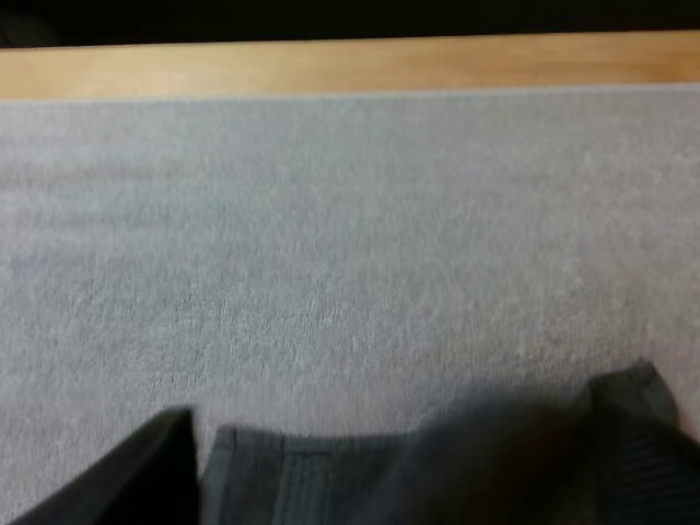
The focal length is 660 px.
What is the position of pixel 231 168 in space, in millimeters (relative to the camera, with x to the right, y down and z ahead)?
(-88, -72, 465)

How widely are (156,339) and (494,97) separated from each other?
0.915 feet

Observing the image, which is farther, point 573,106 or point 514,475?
point 573,106

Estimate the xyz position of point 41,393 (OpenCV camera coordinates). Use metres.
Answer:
(-0.189, 0.072, 0.401)

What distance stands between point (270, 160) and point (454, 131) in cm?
12.8

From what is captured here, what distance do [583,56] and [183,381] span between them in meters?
0.350

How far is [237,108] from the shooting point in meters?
0.490

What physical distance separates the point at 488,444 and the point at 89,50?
0.439m

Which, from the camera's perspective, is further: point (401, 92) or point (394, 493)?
point (401, 92)

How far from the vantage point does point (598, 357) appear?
37.2 centimetres

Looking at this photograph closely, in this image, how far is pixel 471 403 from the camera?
14.47 inches

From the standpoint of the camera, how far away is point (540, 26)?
1.624ft

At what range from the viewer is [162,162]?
1.556ft

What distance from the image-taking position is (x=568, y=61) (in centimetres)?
47.5

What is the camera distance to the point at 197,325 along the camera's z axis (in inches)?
16.14

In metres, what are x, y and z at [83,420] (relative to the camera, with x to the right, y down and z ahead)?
(-0.159, 0.086, 0.389)

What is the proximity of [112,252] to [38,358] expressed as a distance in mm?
80

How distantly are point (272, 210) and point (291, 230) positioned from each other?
0.069 ft

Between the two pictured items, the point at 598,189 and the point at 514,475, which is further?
the point at 598,189

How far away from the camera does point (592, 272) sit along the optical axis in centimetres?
39.7

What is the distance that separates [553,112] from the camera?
455mm
